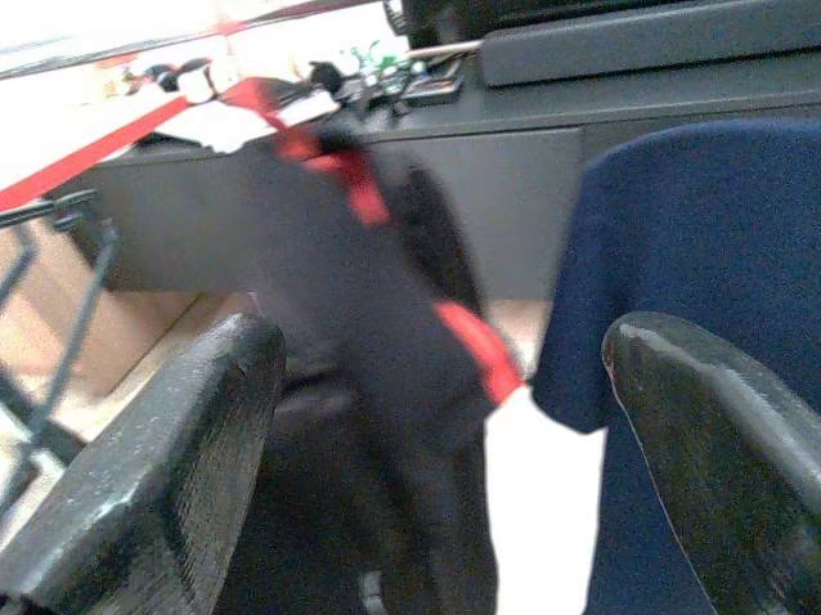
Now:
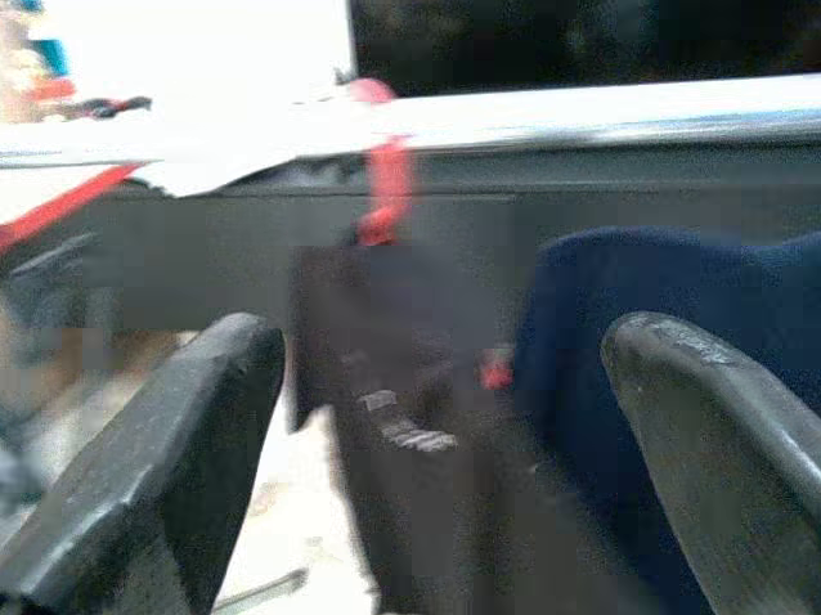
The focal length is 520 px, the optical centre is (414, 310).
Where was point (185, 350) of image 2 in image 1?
on the gripper
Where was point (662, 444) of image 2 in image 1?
on the gripper
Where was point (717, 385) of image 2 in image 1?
on the gripper
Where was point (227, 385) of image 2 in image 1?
on the gripper
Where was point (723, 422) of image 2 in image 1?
on the gripper
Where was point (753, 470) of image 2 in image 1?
on the gripper
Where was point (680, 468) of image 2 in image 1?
on the gripper
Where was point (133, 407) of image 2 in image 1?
on the gripper
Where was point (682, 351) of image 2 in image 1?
on the gripper
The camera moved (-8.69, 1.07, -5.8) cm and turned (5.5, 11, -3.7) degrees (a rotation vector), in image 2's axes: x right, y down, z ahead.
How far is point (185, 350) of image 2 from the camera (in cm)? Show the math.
Same point in image 1: it moves with the camera, so can't triangulate
Estimated depth ≈ 7.9 cm
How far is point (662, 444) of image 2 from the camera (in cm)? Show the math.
Same point in image 1: it moves with the camera, so can't triangulate
Estimated depth ≈ 8.3 cm
